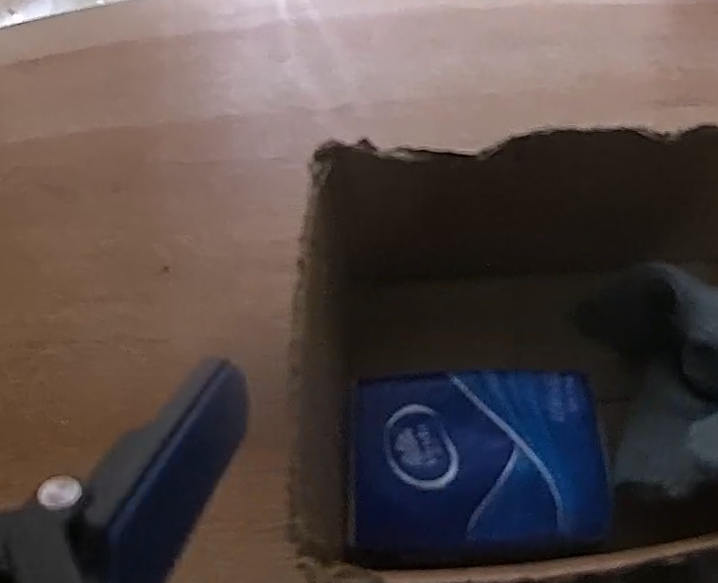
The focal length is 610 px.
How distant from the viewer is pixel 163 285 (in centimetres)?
25.4

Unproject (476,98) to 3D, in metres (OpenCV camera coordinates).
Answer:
(0.060, -0.101, 0.302)

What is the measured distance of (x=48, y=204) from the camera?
0.293 m

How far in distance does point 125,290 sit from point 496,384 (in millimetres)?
164

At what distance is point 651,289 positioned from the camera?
17.1 centimetres

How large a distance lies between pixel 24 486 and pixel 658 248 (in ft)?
0.862

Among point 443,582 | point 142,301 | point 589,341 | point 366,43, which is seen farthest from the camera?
point 366,43

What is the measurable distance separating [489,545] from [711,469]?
0.210ft

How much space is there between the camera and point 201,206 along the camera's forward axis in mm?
278

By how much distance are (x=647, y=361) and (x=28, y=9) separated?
0.591 m

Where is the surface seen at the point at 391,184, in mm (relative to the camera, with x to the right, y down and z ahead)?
(10, -34, 190)

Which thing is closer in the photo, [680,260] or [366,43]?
[680,260]

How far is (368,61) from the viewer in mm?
332

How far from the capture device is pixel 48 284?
26.1cm

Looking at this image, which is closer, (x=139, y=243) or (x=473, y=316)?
(x=473, y=316)

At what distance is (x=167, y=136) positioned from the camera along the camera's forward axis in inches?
12.30

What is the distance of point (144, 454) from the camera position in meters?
0.090

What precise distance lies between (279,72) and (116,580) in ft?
1.021

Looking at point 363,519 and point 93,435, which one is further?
point 93,435

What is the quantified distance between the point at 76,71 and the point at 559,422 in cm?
37.2

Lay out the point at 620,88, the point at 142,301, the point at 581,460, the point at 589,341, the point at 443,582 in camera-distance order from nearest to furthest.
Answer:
the point at 443,582 < the point at 581,460 < the point at 589,341 < the point at 142,301 < the point at 620,88

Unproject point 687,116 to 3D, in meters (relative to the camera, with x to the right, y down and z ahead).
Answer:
(0.171, -0.090, 0.275)

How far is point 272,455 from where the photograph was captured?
0.205 meters
